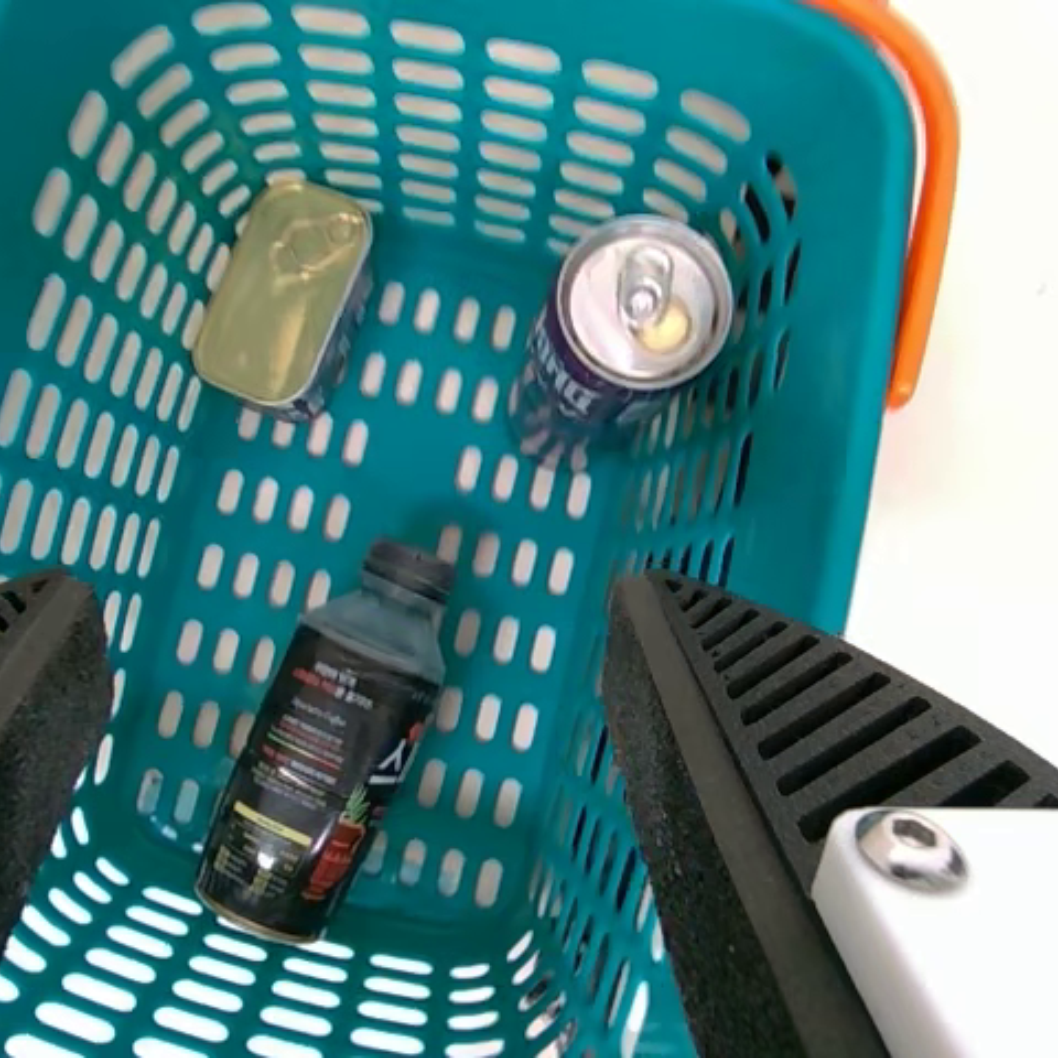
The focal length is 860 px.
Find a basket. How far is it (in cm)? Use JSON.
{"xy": [20, 424], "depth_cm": 28.1}
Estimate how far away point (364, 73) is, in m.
0.316
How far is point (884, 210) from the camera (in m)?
0.217
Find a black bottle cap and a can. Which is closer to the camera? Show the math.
Black bottle cap: at (397, 563), depth ~ 35.5 cm
Can: at (631, 320), depth ~ 26.4 cm
Depths: 26.4 < 35.5
Closer: can
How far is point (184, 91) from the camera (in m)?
0.312
